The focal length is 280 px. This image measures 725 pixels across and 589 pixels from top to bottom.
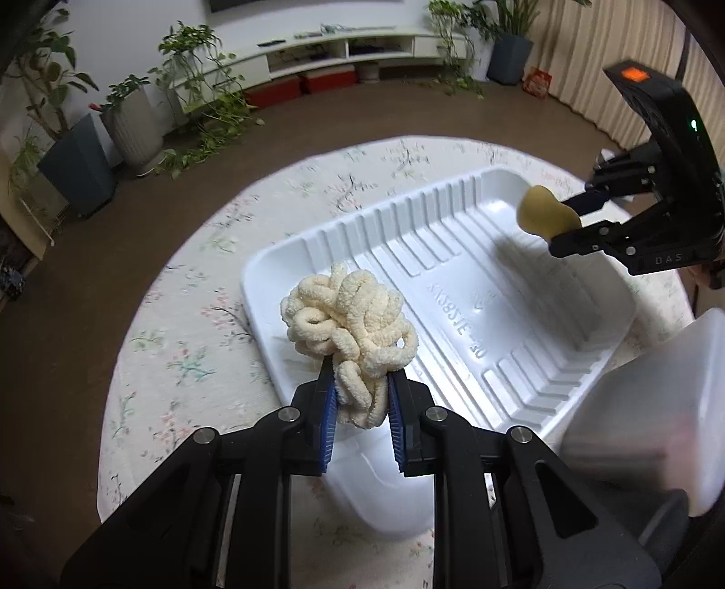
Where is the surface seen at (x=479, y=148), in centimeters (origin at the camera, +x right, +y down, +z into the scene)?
(15.4, -18.2, 30.7)

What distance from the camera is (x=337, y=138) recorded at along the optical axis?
1.141 meters

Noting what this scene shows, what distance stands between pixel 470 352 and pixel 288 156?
1.162m

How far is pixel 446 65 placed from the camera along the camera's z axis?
5.169 feet

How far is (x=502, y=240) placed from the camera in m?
0.226

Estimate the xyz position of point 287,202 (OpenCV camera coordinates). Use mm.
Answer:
(-69, -83, 254)

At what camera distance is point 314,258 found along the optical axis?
0.678 ft

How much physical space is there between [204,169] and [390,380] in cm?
137.5

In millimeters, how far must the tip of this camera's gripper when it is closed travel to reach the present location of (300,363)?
37

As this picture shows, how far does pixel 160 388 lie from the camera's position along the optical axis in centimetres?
16.2

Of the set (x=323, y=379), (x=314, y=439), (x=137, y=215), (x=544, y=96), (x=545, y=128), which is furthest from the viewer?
(x=544, y=96)

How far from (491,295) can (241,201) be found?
0.814ft

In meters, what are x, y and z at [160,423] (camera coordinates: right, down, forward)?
(-0.146, 0.098, 0.148)

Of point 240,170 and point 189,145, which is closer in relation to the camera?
point 240,170

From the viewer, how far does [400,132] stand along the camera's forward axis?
1.172m

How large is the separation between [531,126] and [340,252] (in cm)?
186.6

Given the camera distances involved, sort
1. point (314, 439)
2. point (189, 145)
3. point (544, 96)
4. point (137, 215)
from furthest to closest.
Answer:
point (544, 96) → point (189, 145) → point (137, 215) → point (314, 439)

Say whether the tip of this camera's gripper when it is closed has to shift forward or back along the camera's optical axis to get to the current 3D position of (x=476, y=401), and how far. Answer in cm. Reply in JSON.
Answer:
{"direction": "forward", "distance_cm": 2.9}

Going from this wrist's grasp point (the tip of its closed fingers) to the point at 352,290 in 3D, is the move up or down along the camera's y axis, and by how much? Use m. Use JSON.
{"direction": "up", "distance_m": 0.035}

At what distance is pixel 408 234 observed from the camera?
0.230 meters

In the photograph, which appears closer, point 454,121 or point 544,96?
point 454,121

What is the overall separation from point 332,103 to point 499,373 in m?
1.664

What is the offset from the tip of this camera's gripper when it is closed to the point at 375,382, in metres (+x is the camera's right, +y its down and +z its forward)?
(0.006, -0.001, -0.034)

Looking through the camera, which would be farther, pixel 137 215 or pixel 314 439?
pixel 137 215

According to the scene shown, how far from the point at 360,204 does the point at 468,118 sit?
149.5 cm

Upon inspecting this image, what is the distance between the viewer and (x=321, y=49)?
4.310 feet

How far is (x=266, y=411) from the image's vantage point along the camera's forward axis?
0.521 feet
